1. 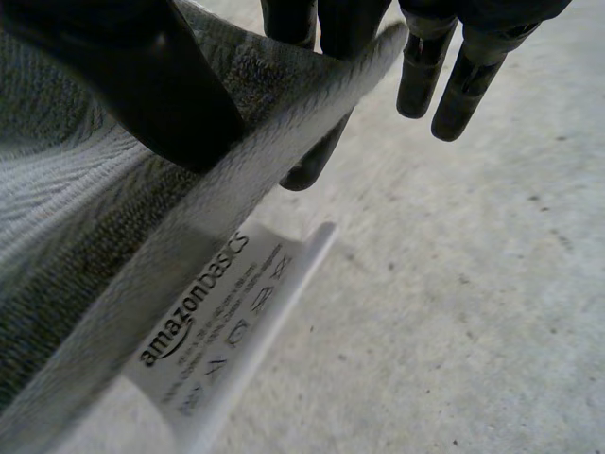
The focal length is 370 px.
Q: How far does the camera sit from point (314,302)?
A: roughly 549 millimetres
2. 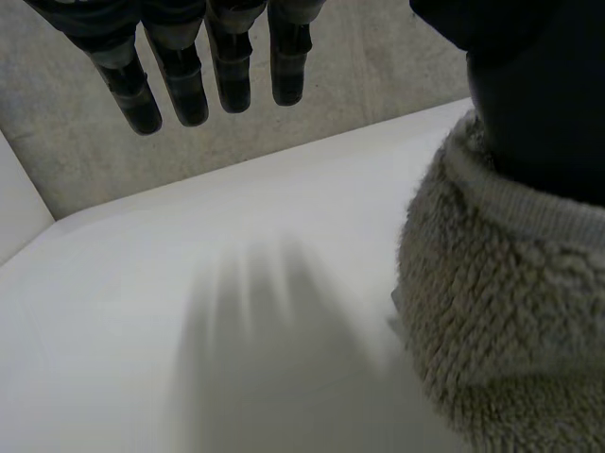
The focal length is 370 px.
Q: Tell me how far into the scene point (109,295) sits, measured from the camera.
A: roughly 327 millimetres
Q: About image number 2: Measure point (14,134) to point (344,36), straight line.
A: roughly 539 millimetres
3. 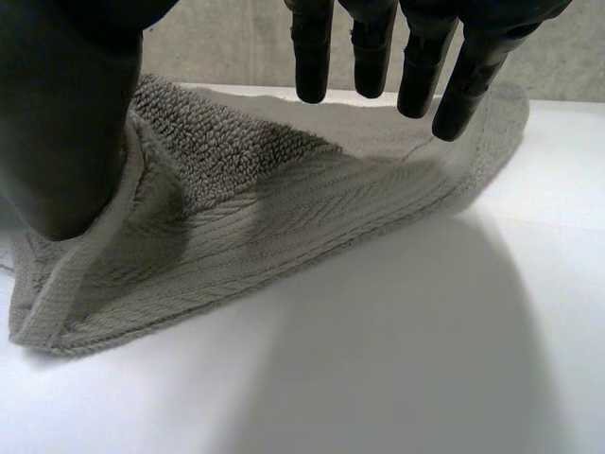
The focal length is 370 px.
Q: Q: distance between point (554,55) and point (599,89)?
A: roughly 92 millimetres
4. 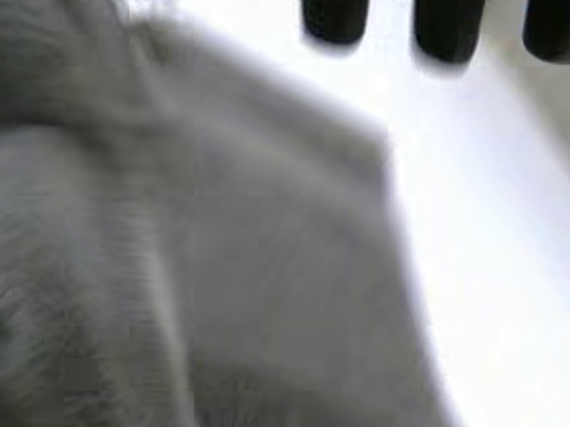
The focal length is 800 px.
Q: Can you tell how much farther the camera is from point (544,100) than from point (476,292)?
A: roughly 385 millimetres
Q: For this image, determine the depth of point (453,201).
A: roughly 580 millimetres
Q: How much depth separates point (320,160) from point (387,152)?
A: roughly 77 millimetres
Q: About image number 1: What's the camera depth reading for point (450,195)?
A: roughly 599 millimetres
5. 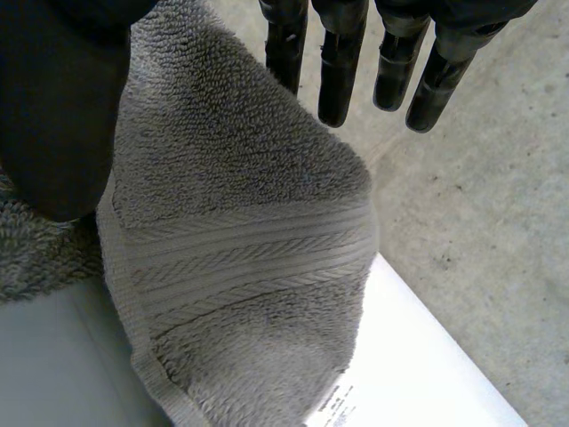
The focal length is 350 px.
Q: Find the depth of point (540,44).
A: roughly 523 millimetres
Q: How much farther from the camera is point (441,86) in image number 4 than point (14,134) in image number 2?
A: 174 millimetres
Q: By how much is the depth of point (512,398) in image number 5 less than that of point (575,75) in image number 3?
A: 79 millimetres
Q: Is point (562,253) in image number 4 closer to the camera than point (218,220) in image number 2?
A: no
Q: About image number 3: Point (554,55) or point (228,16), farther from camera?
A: point (228,16)
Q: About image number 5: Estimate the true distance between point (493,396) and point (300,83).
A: roughly 612 millimetres
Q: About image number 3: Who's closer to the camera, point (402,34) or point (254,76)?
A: point (402,34)
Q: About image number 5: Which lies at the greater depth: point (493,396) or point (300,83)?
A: point (300,83)
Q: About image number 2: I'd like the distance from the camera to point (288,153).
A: roughly 610 millimetres
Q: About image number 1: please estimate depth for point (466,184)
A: roughly 604 millimetres
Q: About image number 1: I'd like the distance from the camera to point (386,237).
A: roughly 579 millimetres
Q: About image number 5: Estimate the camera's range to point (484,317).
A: roughly 534 millimetres
